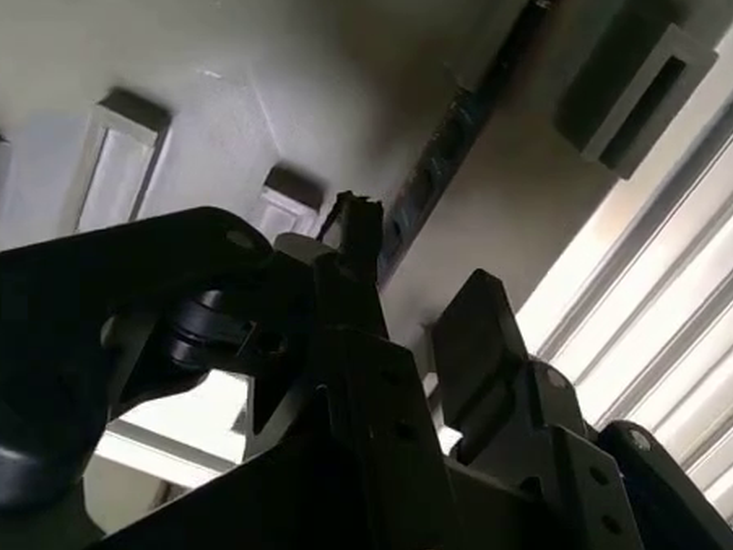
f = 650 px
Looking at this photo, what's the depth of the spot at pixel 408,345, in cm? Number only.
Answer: 21.1
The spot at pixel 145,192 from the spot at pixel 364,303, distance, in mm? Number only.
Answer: 103
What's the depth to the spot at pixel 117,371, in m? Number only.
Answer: 0.083
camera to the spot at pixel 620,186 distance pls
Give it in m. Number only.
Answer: 0.194
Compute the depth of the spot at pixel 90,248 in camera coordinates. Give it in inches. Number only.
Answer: 3.6
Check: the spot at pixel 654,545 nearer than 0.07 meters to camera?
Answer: nope
